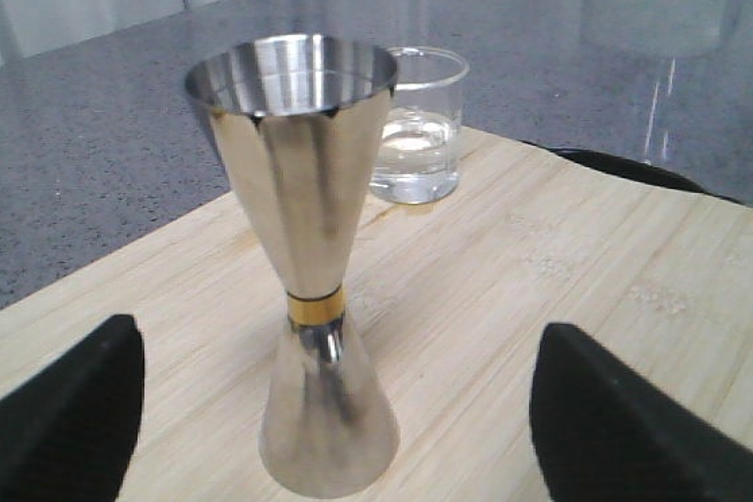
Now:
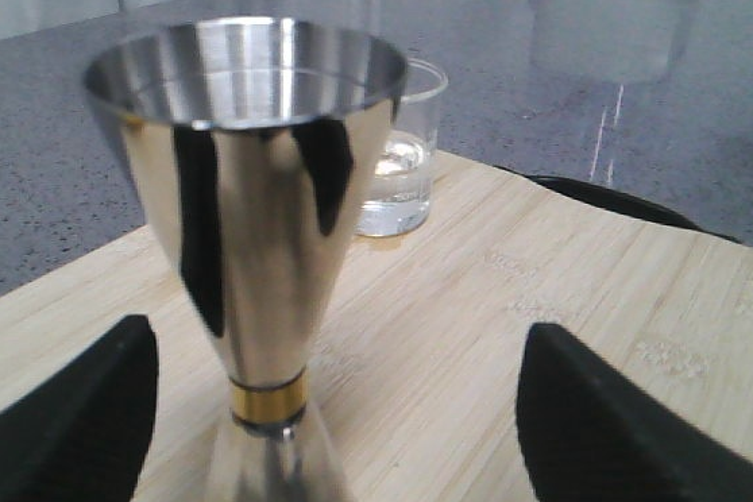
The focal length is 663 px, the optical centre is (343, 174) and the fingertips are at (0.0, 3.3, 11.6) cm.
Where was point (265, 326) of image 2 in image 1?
[308, 254]
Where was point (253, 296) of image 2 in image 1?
[299, 233]
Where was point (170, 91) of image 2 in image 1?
[239, 90]
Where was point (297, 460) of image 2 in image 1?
[336, 355]
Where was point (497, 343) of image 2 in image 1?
[510, 287]
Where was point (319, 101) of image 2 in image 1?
[341, 93]
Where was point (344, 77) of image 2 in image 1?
[357, 75]
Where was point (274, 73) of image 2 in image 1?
[309, 74]
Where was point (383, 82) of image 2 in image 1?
[383, 78]
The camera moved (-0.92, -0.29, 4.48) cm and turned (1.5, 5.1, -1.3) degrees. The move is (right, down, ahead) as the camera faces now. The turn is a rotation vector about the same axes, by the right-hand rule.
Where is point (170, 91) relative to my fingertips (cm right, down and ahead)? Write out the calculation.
In image 1: (239, 90)
Lens distortion: small
With the camera's turn undone = (239, 90) rotated by (-1.5, -5.1, 1.3) degrees = (180, 103)
Parallax in y = 103 - 91 = 12 px
Pixels from centre = 103 - 174 = -71 px
Depth = (focal length * move down - pixels from centre * move ahead) / parallax = (663 * (-0.29) - (-71) * 4.48) / 12 = (-192.27 - (-318.08)) / 12 = 125.81 / 12 = 10.5 cm
Right of the camera = (x - centre x) * depth / focal length = (170 - 343) * 10.5 / 663 = -2.7 cm
Down from the camera = (y - centre y) * depth / focal length = (91 - 174) * 10.5 / 663 = -1.3 cm
Offset = (right, down, depth) - fingertips = (-2.7, -1.3, 10.5) - (0.0, 3.3, 11.6) = (-2.7, -4.6, -1.1) cm
Between the fingers? no
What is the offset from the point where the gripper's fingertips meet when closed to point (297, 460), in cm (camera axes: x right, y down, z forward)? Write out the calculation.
In image 1: (336, 355)
Lens distortion: small
With the camera's turn undone = (336, 355) rotated by (-1.5, -5.1, 1.3) degrees = (272, 374)
Parallax in y = 374 - 460 = -86 px
Pixels from centre = 374 - 174 = 200 px
Depth = (focal length * move down - pixels from centre * move ahead) / parallax = (663 * (-0.29) - 200 * 4.48) / (-86) = (-192.27 - 896) / (-86) = -1088.27 / (-86) = 12.7 cm
Right of the camera = (x - centre x) * depth / focal length = (297 - 343) * 12.7 / 663 = -0.9 cm
Down from the camera = (y - centre y) * depth / focal length = (460 - 174) * 12.7 / 663 = 5.5 cm
Offset = (right, down, depth) - fingertips = (-0.9, 5.5, 12.7) - (0.0, 3.3, 11.6) = (-0.9, 2.2, 1.1) cm
Between the fingers? no
